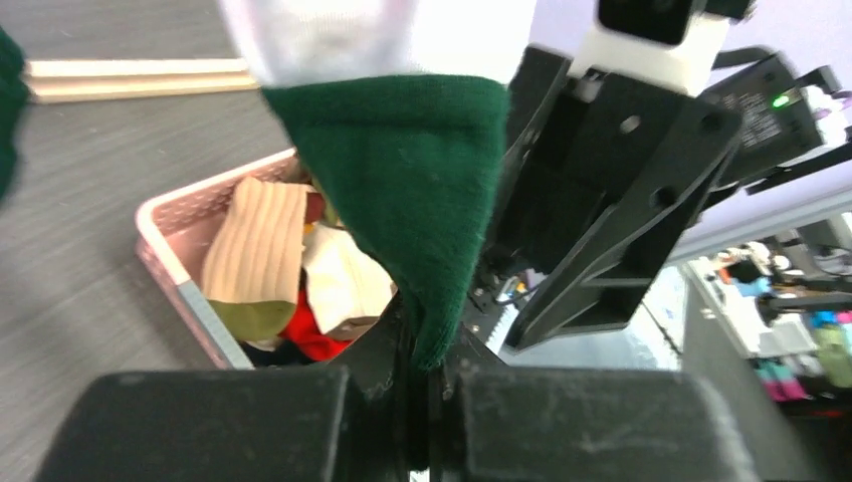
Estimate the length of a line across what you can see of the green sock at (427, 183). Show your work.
Physical span ≈ 3.6 cm
Endpoints: (348, 228), (503, 142)
Span in the image = sqrt((503 - 348)^2 + (228 - 142)^2) = 177 px
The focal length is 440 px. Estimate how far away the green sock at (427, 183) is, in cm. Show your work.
Distance = focal length * physical span / span in the image = 440 * 3.6 / 177 = 8.9 cm
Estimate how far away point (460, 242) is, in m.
0.08
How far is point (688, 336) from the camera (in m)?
1.12
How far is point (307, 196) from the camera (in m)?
0.40
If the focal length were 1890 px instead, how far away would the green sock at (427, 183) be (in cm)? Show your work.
Distance = focal length * physical span / span in the image = 1890 * 3.6 / 177 = 38.4 cm
